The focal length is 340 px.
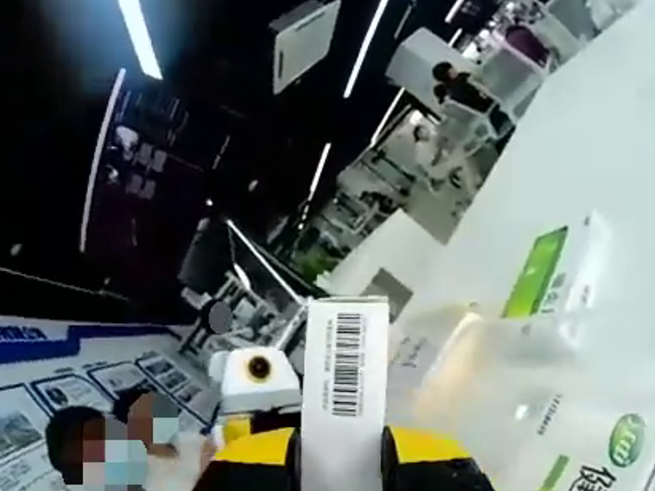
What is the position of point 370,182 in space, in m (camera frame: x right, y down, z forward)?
(0.648, -0.961, 5.048)

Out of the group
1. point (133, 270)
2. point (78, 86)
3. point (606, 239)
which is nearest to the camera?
point (606, 239)

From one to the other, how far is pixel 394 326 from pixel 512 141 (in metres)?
0.60

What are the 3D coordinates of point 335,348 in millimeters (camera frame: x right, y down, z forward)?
(3, 34, 108)

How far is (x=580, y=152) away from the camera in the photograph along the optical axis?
354 mm

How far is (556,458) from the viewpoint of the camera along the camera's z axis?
86 mm

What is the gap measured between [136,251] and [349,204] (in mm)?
4371

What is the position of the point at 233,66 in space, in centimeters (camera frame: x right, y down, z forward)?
(-87.0, -167.8, 273.8)

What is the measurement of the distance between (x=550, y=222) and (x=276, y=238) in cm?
501.6

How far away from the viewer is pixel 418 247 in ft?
6.71

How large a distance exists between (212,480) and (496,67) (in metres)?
2.85

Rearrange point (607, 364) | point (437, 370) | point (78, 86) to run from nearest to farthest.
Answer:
point (607, 364)
point (437, 370)
point (78, 86)

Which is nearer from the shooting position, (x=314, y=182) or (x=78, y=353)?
(x=78, y=353)

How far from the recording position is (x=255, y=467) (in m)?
0.07

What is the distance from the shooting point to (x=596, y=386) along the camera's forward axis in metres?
0.14

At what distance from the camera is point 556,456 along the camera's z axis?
0.284 feet

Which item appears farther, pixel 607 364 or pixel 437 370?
pixel 437 370

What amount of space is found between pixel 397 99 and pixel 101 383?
16.269ft

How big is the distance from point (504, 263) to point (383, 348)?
334mm

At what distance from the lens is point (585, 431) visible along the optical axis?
0.08 meters

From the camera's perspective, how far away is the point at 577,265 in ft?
0.66

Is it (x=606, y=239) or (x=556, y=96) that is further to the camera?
(x=556, y=96)

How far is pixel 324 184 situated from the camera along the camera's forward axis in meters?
5.16
